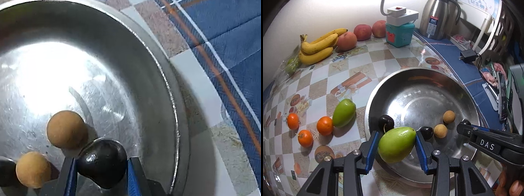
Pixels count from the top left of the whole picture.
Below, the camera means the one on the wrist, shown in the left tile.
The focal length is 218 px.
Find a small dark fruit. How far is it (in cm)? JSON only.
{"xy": [102, 162], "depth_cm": 11.5}
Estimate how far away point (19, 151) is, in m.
0.166
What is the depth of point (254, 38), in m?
0.156
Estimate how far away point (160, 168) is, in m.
0.128
